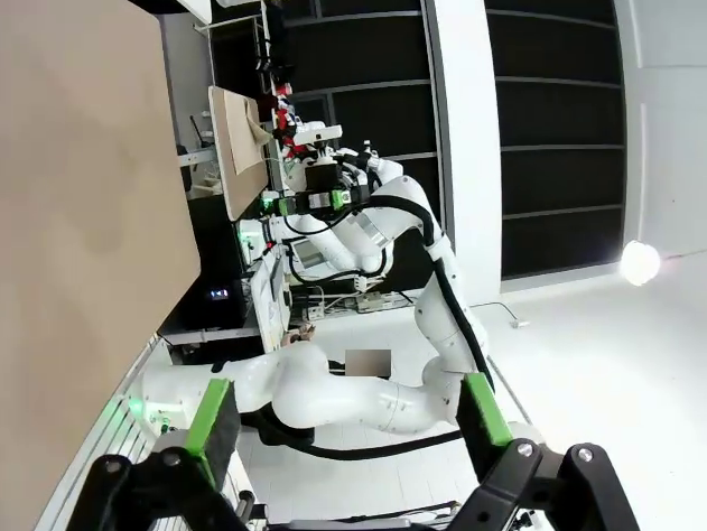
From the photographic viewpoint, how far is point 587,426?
109.28 inches

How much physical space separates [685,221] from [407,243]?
362.4 centimetres

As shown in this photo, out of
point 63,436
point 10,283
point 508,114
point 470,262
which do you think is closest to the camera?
point 10,283

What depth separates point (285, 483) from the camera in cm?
266.8

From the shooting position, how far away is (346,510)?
7.907 feet

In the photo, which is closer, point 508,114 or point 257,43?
point 257,43

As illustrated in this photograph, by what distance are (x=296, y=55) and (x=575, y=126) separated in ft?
11.557

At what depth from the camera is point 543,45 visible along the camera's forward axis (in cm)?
405.6

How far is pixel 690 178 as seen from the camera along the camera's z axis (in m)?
3.577

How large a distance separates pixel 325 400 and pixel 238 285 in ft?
7.496

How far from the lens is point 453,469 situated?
263.8 centimetres

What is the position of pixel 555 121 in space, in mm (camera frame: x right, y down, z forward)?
(2491, -1788, 4376)

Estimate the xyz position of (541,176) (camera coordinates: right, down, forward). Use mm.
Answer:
(2332, -1111, 4584)

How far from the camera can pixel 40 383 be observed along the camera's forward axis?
31.1 centimetres

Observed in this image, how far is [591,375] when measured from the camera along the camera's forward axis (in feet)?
10.895

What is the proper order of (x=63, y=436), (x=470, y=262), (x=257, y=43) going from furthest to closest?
(x=470, y=262), (x=257, y=43), (x=63, y=436)

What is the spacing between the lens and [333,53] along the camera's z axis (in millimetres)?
4174

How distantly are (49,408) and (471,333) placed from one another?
27.69 inches

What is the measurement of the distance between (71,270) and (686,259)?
589.0cm

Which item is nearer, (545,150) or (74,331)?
(74,331)

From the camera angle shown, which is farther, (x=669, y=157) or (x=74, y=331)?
(x=669, y=157)

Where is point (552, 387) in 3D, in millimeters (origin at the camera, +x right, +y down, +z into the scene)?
(1828, 1105, 3292)

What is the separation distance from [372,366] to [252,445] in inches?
57.83
